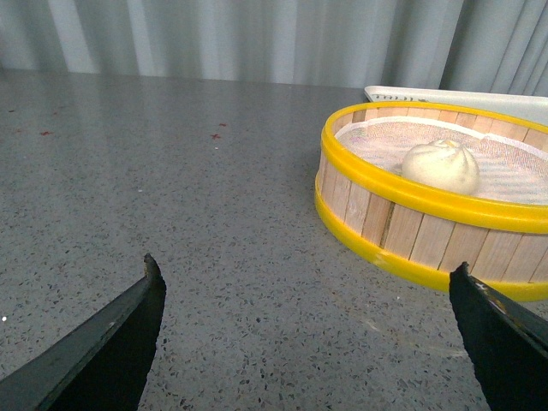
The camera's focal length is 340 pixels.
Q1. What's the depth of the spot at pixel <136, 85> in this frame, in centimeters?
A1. 66.2 cm.

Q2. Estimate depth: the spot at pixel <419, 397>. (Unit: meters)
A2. 0.158 m.

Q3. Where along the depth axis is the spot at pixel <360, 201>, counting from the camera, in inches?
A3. 9.0 in.

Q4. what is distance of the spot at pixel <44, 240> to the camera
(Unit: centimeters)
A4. 24.4 cm.

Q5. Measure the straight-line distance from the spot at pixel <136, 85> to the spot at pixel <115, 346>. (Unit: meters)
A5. 0.690 m.

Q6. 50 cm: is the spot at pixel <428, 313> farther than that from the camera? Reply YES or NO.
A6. NO.

